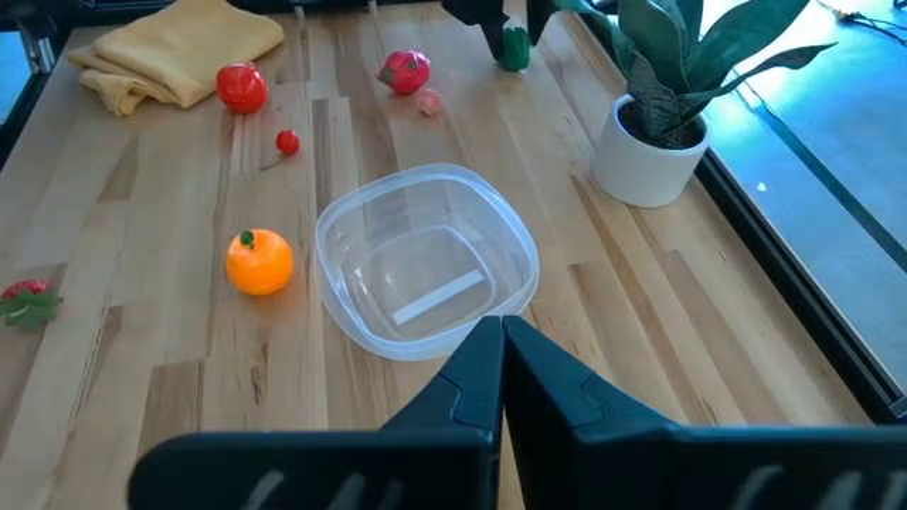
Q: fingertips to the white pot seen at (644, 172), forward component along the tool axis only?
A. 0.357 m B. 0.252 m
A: A
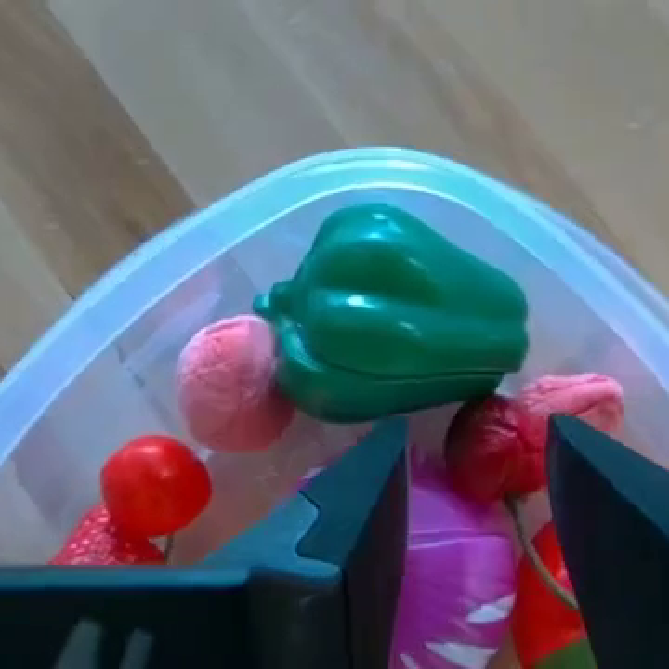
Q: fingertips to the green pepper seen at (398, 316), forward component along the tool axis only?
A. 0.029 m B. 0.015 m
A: B
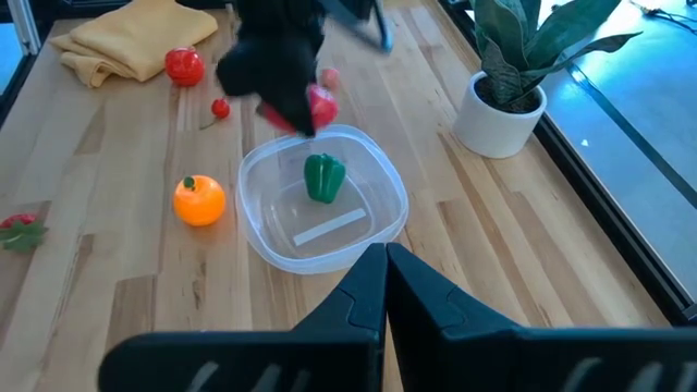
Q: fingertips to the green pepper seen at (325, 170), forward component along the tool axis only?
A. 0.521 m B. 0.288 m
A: B
